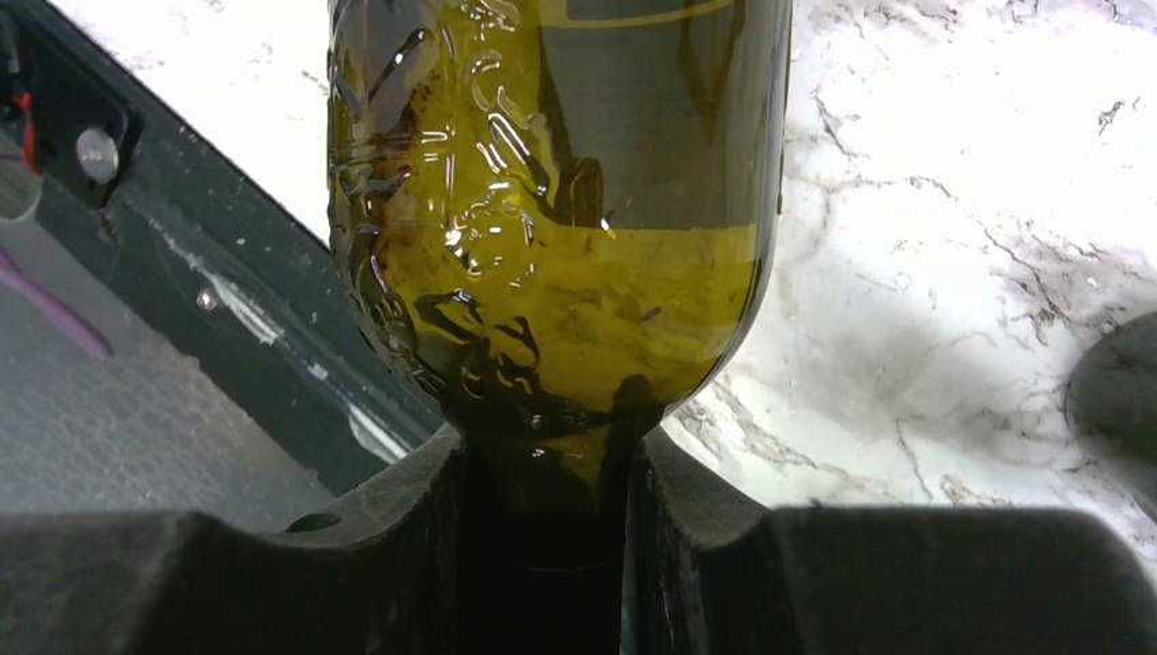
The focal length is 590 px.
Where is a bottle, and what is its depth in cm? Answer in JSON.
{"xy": [555, 128], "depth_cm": 8.8}
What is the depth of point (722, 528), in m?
0.067
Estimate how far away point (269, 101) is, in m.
0.301
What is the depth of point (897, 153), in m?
0.224
